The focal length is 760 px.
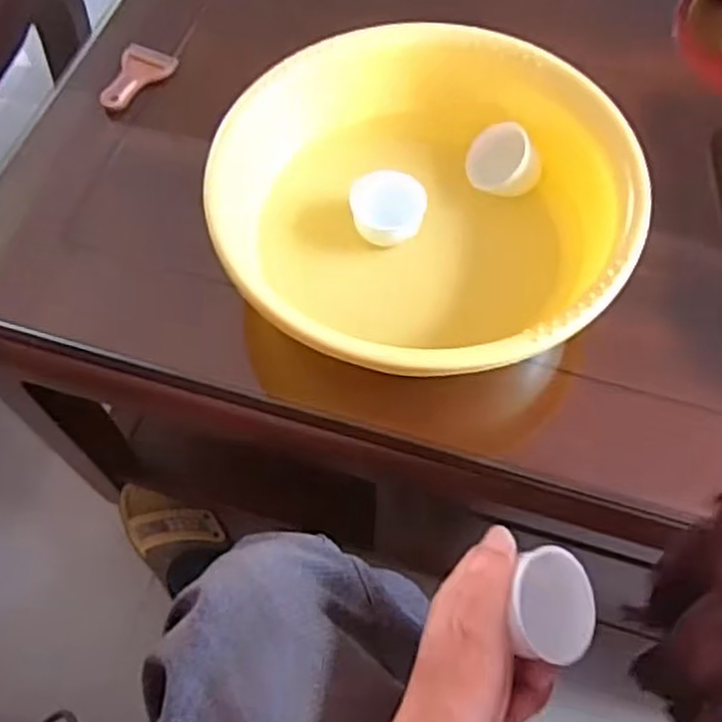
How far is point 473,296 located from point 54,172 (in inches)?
14.55

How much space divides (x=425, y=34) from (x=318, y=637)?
44.5 cm

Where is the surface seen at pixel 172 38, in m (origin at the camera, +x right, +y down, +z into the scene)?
(-0.176, -0.300, 0.705)

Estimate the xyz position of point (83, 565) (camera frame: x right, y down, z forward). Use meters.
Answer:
(-0.527, 0.389, 1.440)

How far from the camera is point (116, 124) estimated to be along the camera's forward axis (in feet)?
2.206

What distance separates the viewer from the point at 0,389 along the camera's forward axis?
0.690 metres

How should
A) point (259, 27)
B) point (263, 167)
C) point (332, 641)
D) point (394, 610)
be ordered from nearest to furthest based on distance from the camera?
point (332, 641) → point (394, 610) → point (263, 167) → point (259, 27)

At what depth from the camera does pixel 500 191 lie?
0.584 metres

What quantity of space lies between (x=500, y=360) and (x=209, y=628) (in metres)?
0.227

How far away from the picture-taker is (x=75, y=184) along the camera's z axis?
0.650 metres

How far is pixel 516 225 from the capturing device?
0.581 metres

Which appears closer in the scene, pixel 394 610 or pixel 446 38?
pixel 394 610

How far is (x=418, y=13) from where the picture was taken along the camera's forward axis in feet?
2.585

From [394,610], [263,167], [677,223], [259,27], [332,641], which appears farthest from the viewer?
[259,27]

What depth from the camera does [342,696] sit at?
394 millimetres

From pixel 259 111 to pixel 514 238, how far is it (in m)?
0.212

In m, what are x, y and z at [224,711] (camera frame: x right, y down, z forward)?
(-0.069, 0.179, 0.387)

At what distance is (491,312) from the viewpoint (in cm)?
56.4

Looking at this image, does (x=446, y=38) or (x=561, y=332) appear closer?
(x=561, y=332)

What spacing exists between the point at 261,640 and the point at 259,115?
1.191 feet

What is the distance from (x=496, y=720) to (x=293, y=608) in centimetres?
11.9

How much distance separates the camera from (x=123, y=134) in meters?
0.673
